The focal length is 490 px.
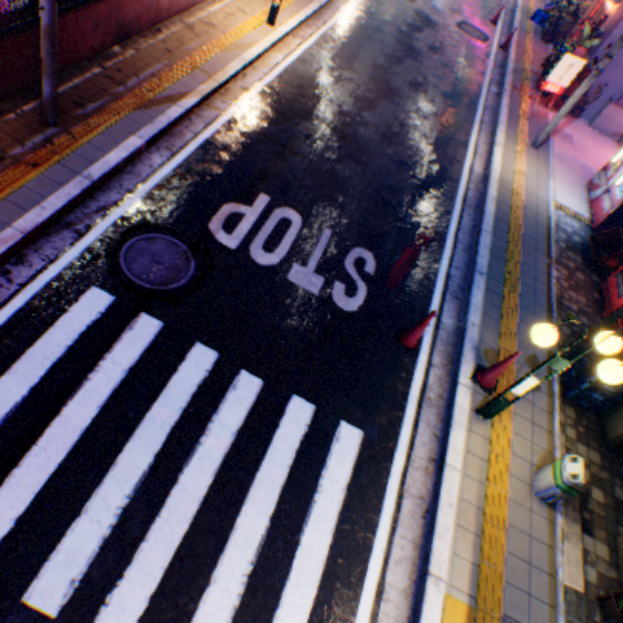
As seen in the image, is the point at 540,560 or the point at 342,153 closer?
the point at 540,560

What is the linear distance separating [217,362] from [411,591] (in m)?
3.48

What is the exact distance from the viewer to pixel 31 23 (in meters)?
7.03

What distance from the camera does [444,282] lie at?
9.17 metres

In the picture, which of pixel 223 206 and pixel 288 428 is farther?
pixel 223 206

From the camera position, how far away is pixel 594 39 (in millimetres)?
15580

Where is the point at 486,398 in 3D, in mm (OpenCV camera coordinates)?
(2619, 1273, 7578)

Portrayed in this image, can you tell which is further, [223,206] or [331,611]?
[223,206]

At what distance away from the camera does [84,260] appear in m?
6.64

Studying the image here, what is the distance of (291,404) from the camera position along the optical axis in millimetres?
6550

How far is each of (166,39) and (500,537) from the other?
35.8 ft

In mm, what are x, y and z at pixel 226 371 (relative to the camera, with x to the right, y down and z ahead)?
(-1112, 762, 6473)

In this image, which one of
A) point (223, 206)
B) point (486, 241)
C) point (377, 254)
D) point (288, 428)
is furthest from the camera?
point (486, 241)

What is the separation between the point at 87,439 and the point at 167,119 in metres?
5.86

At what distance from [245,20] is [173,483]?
11.3 m

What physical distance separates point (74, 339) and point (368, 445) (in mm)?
3935

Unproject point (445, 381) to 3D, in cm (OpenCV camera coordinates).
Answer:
(207, 104, 775)

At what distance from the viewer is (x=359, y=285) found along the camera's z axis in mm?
8307

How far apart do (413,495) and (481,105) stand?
12.6 meters

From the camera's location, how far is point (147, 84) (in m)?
9.06

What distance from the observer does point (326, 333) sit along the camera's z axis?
746 centimetres

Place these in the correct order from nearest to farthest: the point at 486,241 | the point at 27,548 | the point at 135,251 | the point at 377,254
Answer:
the point at 27,548 < the point at 135,251 < the point at 377,254 < the point at 486,241

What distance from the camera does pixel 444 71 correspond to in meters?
15.3
